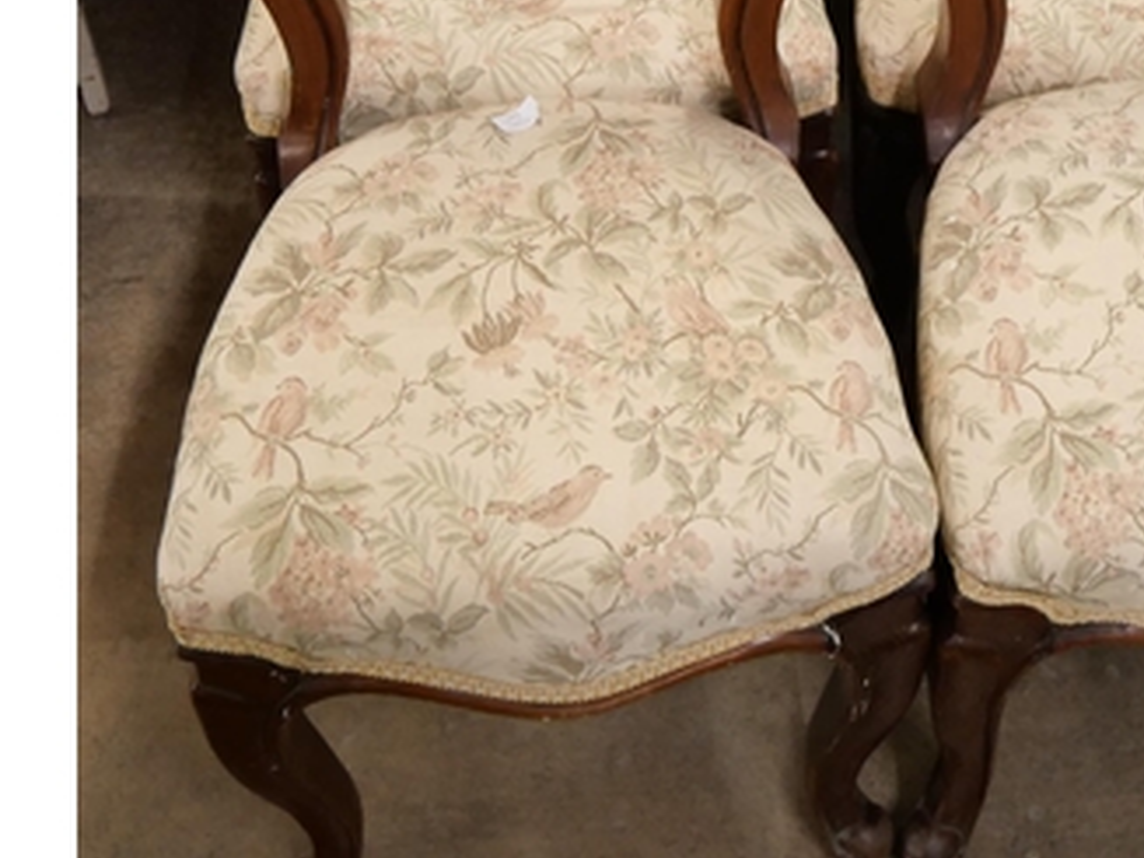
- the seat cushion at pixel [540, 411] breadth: 42 centimeters.
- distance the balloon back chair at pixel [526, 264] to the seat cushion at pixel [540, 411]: 11 centimeters.
